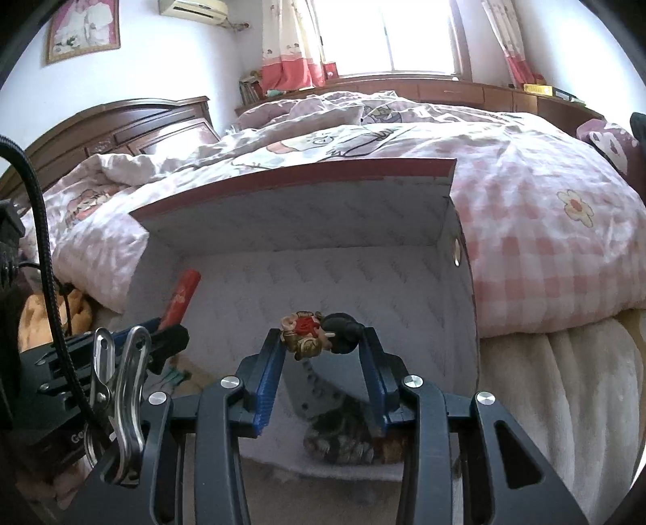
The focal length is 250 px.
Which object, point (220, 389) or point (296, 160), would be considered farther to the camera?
point (296, 160)

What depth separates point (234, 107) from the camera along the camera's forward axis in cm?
189.4

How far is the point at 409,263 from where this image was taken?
18.7 centimetres

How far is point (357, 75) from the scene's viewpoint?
1.93 metres

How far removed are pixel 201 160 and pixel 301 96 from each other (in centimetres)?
188.8

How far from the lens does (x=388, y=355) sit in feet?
0.30

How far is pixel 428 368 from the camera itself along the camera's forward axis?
0.15 metres

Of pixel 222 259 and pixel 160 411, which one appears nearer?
pixel 160 411

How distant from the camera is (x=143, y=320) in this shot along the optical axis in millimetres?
202

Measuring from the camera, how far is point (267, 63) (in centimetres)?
168.9

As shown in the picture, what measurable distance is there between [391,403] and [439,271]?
0.13m

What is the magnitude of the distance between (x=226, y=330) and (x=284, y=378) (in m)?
0.07

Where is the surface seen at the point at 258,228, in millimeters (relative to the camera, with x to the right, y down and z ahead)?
(-53, -36, 198)

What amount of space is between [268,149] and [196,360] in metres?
0.32

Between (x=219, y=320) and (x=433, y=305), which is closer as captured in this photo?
(x=433, y=305)

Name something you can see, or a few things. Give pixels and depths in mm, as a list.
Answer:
- small figurine (319, 333): 115 mm

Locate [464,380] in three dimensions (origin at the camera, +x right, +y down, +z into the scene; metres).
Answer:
(0.079, 0.061, 0.114)

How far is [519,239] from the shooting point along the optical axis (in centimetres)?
15.2
